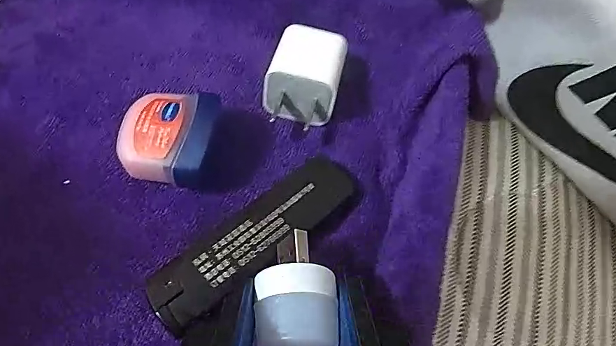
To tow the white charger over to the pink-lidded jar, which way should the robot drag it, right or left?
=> left
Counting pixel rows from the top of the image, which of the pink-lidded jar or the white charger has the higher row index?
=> the pink-lidded jar
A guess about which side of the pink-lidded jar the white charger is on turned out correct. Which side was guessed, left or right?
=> right
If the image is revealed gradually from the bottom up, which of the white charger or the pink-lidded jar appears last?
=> the white charger
